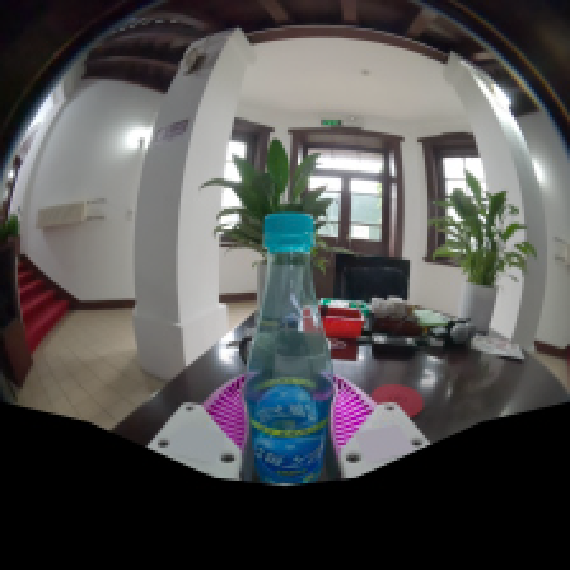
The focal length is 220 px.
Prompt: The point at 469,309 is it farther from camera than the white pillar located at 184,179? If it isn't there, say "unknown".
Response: No.

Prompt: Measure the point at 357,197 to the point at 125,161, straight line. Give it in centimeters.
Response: 374 centimetres.

